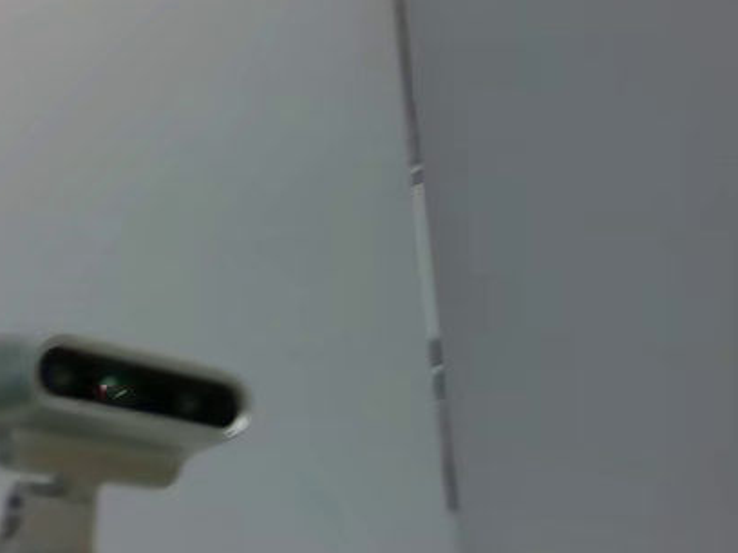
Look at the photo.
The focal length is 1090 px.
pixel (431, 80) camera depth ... 899 millimetres.
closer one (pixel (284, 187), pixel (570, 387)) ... Pixel (570, 387).
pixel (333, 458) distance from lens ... 885 millimetres.
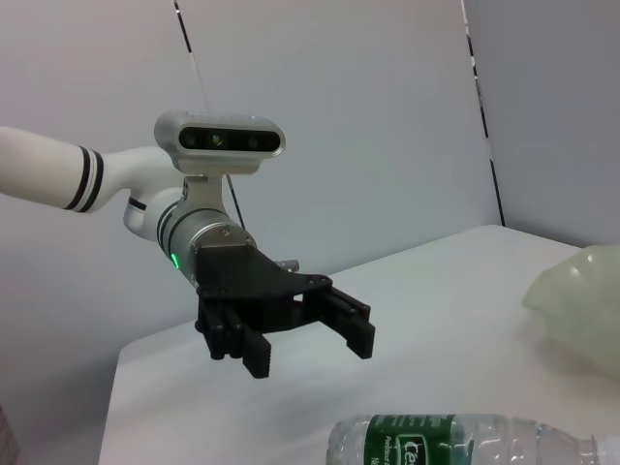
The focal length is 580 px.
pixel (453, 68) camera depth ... 877 millimetres.
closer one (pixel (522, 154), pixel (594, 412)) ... Pixel (594, 412).
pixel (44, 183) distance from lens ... 468 millimetres.
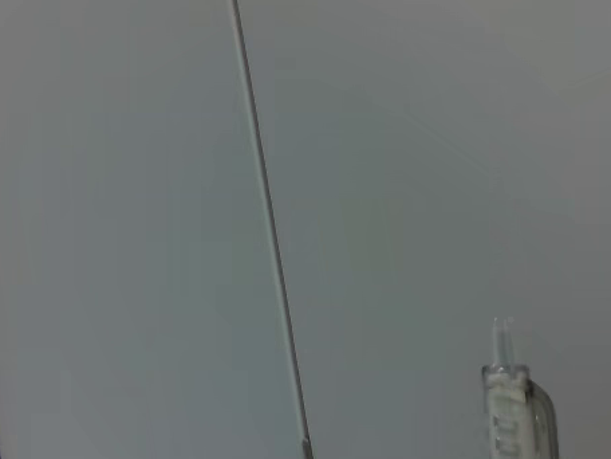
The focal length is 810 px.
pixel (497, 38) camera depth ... 292 millimetres.
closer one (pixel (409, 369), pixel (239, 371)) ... Pixel (409, 369).
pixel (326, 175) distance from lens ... 363 millimetres.
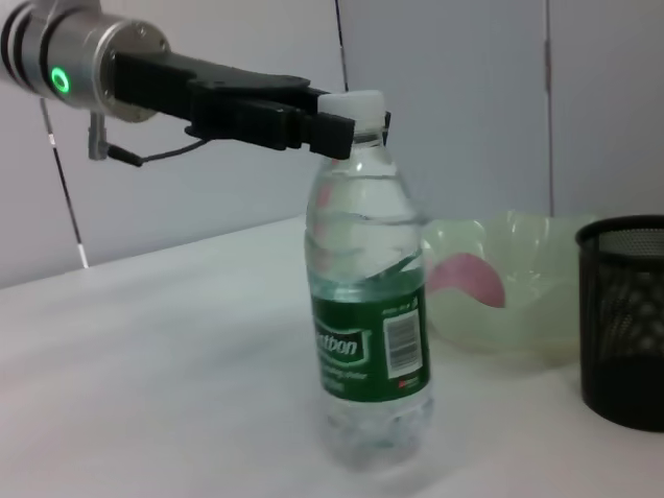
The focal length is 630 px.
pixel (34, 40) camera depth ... 351 millimetres.
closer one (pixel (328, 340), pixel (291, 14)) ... Pixel (328, 340).
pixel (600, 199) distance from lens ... 547 millimetres.
